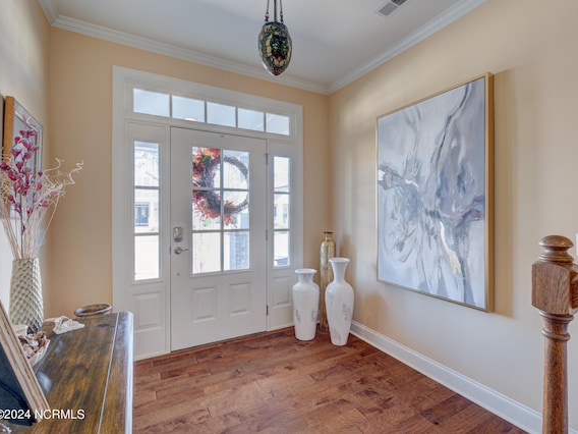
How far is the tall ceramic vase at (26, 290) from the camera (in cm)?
131.1
